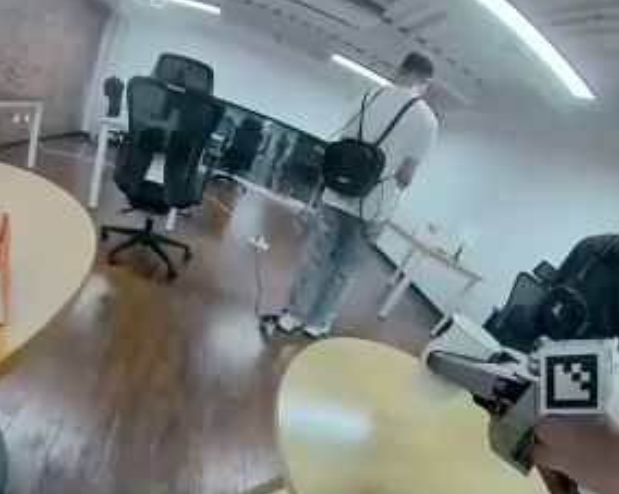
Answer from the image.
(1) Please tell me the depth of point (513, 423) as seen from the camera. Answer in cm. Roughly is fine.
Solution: 30 cm, roughly.
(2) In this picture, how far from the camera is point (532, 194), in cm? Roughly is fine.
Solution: The depth is 333 cm.
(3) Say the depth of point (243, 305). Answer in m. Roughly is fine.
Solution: It's 2.05 m away.
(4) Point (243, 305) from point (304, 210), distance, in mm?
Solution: 4311 mm
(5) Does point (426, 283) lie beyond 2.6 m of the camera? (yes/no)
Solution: Yes
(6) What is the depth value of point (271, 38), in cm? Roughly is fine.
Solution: I'd estimate 512 cm.
